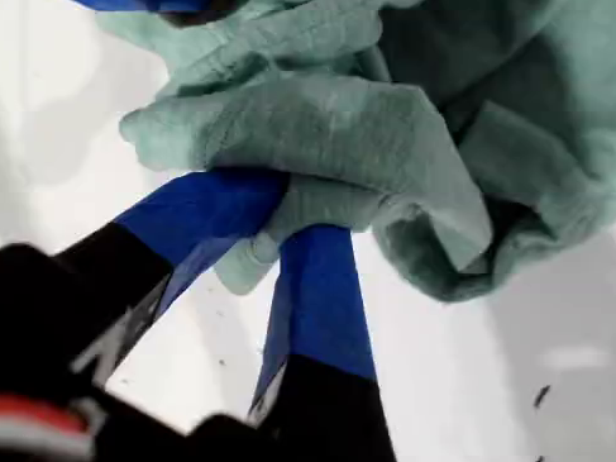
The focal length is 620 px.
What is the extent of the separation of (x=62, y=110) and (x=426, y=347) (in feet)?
0.96

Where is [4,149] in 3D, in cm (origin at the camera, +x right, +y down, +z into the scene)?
(-23.2, -6.2, 47.3)

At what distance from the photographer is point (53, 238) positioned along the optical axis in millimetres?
474

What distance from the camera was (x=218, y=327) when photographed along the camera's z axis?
38.5 cm

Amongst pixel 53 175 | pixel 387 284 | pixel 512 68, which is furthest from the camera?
pixel 53 175

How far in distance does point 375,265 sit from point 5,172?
12.72 inches

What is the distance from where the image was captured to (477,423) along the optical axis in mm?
304

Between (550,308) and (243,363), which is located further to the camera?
(243,363)

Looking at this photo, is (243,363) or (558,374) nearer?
(558,374)

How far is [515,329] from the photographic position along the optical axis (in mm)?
281

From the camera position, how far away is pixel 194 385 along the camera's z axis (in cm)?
40.7

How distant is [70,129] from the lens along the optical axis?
42.7 centimetres

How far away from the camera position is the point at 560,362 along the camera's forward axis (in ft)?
0.90

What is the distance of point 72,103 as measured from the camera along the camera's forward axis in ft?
1.37

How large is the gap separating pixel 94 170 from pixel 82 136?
0.02 meters

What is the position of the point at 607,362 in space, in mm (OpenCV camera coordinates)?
(125, 55, 264)

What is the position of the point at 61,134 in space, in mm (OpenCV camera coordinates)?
(-174, -68, 435)

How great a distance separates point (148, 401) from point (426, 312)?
23.1 cm

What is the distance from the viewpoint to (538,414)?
287 mm

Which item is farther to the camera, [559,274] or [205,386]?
[205,386]

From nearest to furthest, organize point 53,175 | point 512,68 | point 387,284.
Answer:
point 512,68 → point 387,284 → point 53,175

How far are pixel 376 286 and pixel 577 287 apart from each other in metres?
0.09

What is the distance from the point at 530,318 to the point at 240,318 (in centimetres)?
17.0
